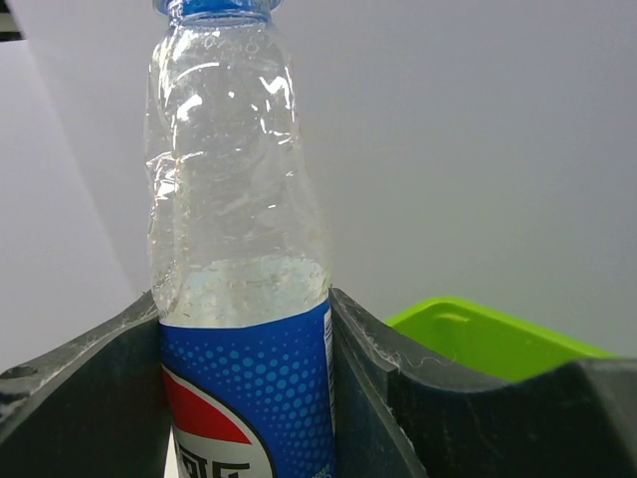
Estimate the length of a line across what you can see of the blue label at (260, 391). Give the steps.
True span ≈ 4.1 cm
Endpoints: (168, 394), (331, 389)
Span in the image = √((331 - 168)² + (394 - 389)²) = 163 px
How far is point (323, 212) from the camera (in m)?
0.749
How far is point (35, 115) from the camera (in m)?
0.846
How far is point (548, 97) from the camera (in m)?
0.543
